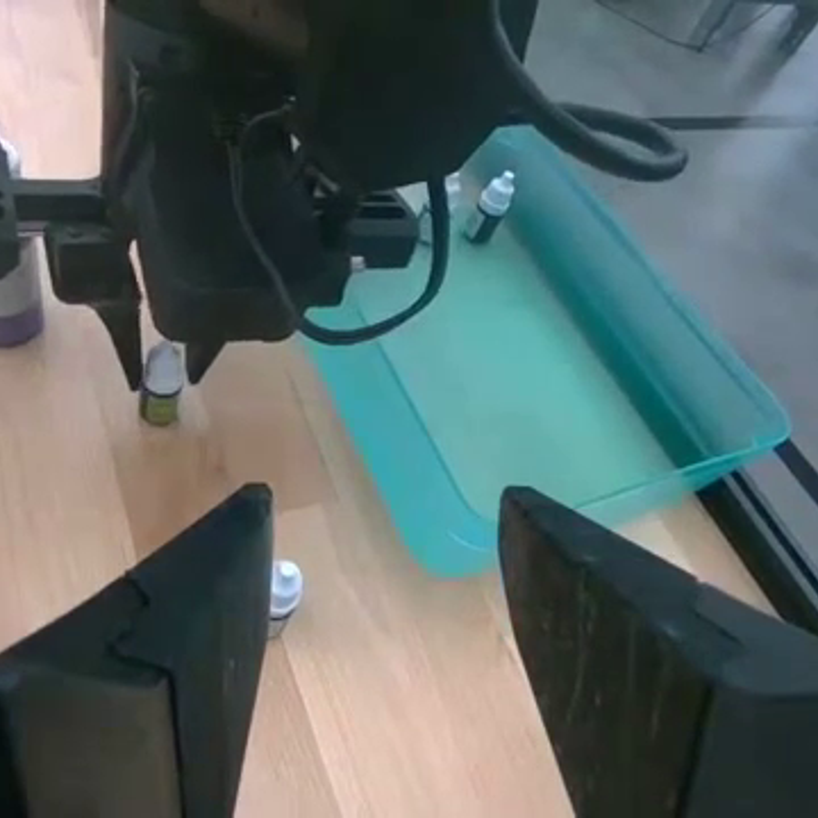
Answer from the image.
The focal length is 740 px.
With respect to the fingers, the purple bottle located at (3, 303) is located on the left.
The separation between the fingertips and the teal tray located at (557, 385) measures 33.6 centimeters.
Looking down the gripper's axis, the fingertips are behind the purple bottle located at (3, 303) by 22.9 centimeters.
